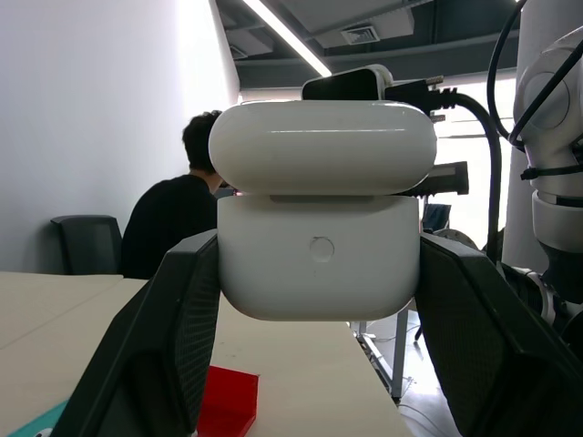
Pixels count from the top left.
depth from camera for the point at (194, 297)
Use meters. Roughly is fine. 0.07
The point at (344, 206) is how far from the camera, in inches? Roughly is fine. 3
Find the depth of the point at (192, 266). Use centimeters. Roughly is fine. 7
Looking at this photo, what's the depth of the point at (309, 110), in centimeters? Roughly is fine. 8
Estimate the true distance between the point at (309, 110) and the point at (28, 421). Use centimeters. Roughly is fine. 37
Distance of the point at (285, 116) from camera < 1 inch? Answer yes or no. No.
